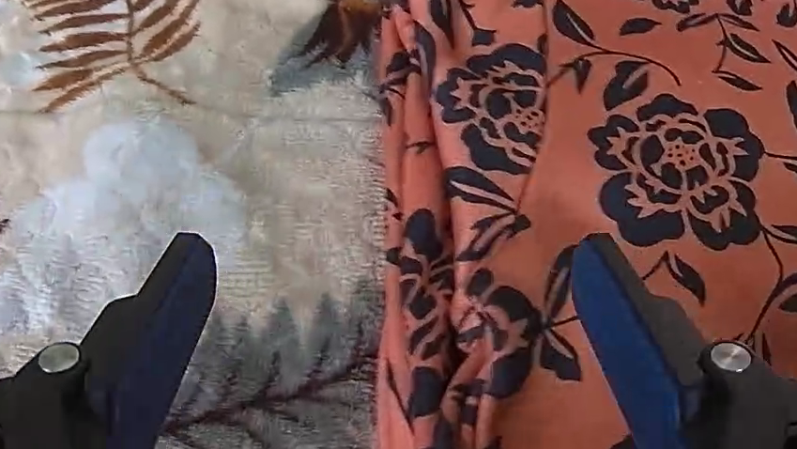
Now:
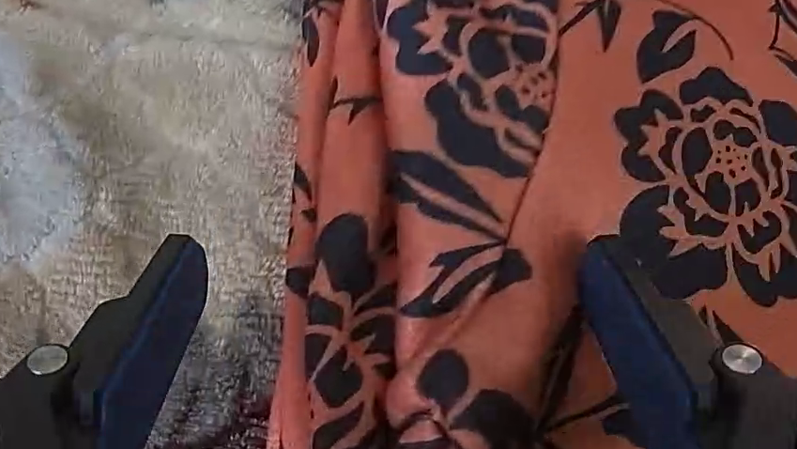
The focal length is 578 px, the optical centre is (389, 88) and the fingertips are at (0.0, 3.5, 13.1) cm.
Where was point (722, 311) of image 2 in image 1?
[682, 254]
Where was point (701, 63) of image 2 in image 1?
[654, 92]
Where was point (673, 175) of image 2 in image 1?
[634, 165]
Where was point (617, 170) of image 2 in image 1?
[591, 165]
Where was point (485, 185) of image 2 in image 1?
[501, 180]
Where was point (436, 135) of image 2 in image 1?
[469, 156]
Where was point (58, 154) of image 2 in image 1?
[222, 199]
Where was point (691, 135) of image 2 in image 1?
[647, 140]
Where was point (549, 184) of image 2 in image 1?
[543, 176]
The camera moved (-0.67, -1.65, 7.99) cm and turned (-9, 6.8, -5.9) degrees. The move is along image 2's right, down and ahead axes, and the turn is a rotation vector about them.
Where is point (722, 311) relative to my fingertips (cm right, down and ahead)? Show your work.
Same point in image 1: (682, 254)
Lens distortion: too large to triangulate
Estimated depth ≈ 11.4 cm
Right of the camera ≈ 8.0 cm
Down from the camera ≈ 5.3 cm
From the fingertips = (right, down, depth) - fingertips = (8.0, 5.3, 11.4) - (0.0, 3.5, 13.1) = (8.0, 1.8, -1.7) cm
Would closing now pinch that exact spot? no
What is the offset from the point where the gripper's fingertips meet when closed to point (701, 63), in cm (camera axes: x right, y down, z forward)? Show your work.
Same point in image 1: (654, 92)
Lens distortion: noticeable, but triangulation still works here
With the camera's turn undone = (654, 92) rotated by (9, -6.8, 5.9) degrees = (579, 25)
Parallax in x = 579 - 701 = -122 px
Pixels from centre = 579 - 389 = 190 px
Depth = (focal length · move right - pixels from centre · move ahead) / parallax = (578 · (-0.67) - 190 · 7.99) / (-122) = (-387.26 - 1518.1) / (-122) = -1905.36 / (-122) = 15.6 cm
Right of the camera ≈ 9.4 cm
Down from the camera ≈ -0.8 cm
From the fingertips = (right, down, depth) - fingertips = (9.4, -0.8, 15.6) - (0.0, 3.5, 13.1) = (9.4, -4.3, 2.5) cm
Would closing now pinch that exact spot? no
